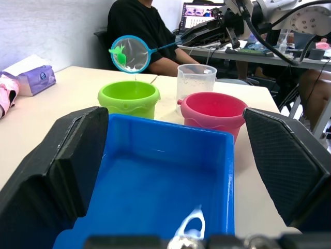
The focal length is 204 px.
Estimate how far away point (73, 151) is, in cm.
6.0
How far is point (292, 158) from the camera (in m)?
0.065
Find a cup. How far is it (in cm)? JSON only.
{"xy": [196, 82], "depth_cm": 40.4}
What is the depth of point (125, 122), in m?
0.308
